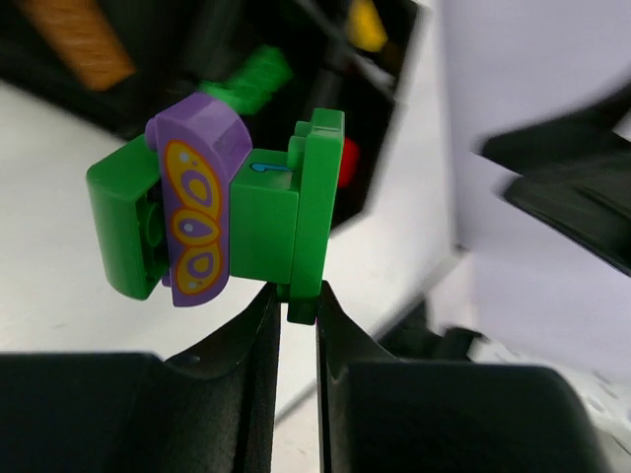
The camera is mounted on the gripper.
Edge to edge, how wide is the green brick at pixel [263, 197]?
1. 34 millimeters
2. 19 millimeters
2

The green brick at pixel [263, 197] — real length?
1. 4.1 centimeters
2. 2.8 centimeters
1

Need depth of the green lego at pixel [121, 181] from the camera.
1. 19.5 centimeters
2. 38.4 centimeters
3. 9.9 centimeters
3

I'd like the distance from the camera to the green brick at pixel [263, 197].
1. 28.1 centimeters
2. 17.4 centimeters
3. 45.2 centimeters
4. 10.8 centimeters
4

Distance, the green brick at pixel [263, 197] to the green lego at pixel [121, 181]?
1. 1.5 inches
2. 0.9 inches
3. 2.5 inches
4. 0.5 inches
1

